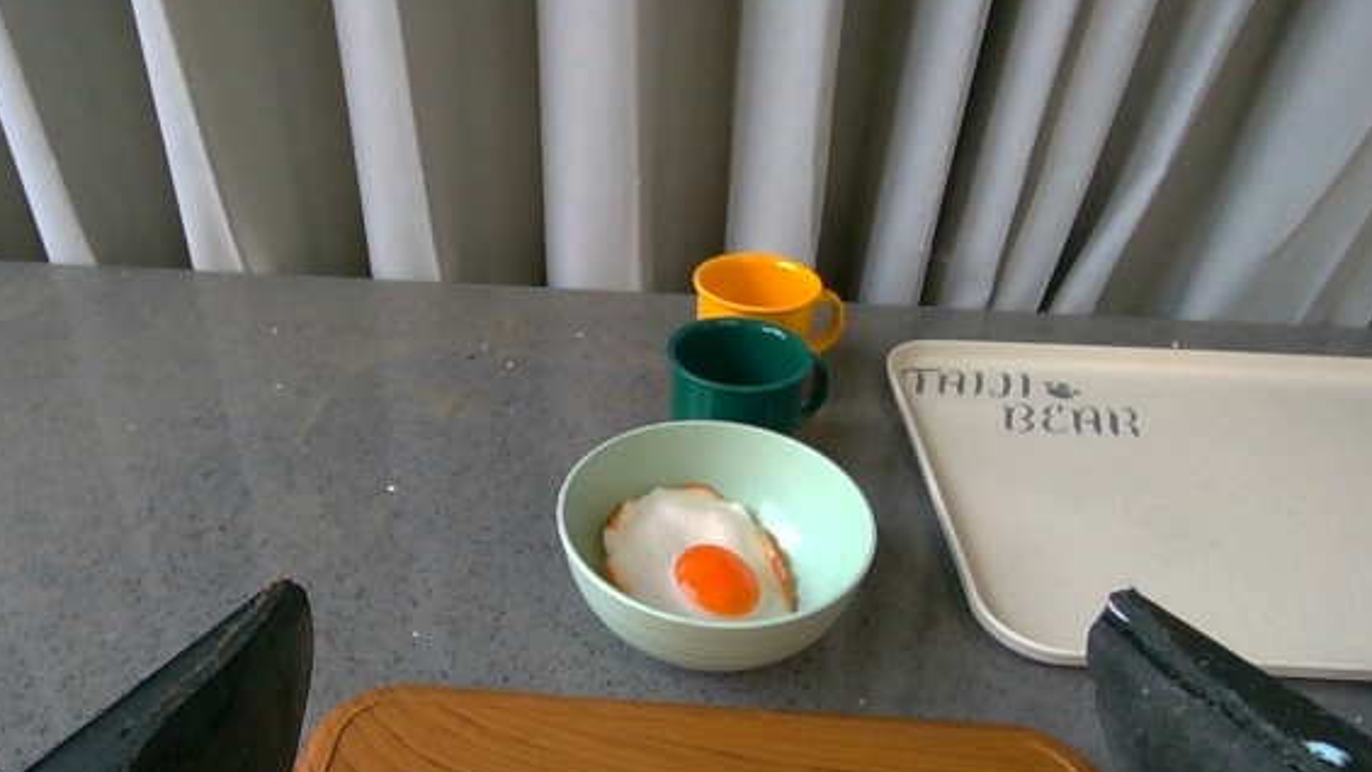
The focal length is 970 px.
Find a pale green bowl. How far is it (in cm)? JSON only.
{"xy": [797, 494], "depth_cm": 44.3}
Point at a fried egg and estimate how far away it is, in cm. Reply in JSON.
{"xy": [690, 554], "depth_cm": 41.8}
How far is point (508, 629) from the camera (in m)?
0.418
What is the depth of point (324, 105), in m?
0.669
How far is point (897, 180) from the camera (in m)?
0.646
